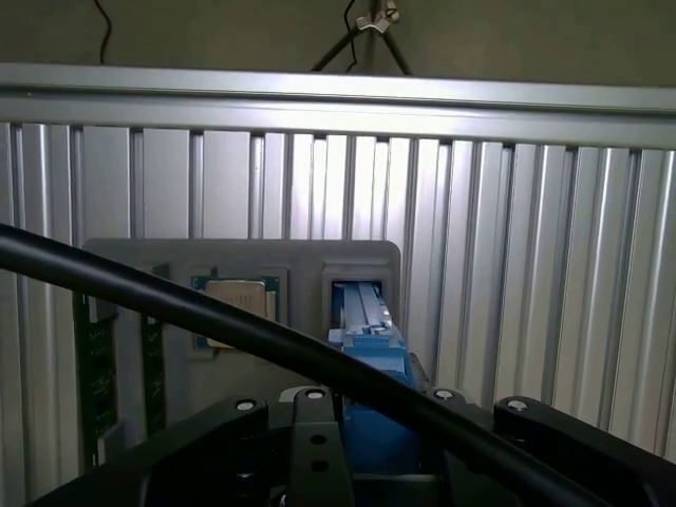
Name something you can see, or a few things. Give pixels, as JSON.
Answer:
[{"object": "black cable", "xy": [160, 301]}]

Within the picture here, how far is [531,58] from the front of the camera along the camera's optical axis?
1080 mm

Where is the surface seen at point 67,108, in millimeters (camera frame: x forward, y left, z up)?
(265, 174, 97)

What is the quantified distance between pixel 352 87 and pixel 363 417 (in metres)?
0.213

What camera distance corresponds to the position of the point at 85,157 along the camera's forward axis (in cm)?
26.7

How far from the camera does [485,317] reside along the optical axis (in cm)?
27.3

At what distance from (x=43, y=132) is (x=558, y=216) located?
337mm

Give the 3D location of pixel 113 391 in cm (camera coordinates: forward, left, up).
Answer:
(27.4, 14.9, -8.9)

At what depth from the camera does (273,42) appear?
1057 mm

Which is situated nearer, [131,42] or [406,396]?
[406,396]

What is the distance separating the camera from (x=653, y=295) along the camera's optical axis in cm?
27.0

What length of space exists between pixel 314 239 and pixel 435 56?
1.000 metres

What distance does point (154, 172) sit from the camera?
10.51 inches

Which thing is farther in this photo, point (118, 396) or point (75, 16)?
point (75, 16)

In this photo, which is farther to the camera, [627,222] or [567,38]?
[567,38]

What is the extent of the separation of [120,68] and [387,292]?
218mm

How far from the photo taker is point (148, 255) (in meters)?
0.264

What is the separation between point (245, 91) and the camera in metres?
0.261
